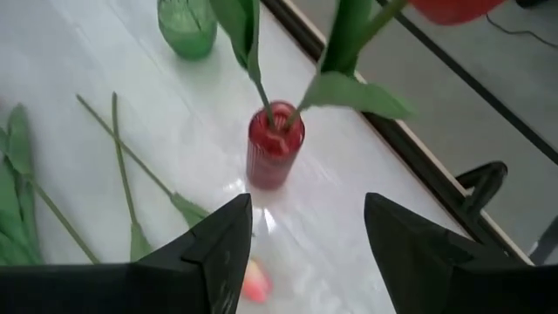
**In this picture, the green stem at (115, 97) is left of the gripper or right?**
Left

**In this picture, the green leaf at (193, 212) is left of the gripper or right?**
Left

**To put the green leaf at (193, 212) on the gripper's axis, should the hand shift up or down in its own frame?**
Down

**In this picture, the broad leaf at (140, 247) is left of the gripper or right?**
Left

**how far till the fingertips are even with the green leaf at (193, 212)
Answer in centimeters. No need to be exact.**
19 centimeters

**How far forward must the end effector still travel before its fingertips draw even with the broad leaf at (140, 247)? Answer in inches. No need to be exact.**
6 inches

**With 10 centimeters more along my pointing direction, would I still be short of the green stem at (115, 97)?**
Yes

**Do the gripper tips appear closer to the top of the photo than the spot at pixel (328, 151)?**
No

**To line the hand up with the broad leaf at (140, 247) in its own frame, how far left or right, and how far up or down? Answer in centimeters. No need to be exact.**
16 centimeters left / 14 centimeters down

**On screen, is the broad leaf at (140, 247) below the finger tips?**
Yes

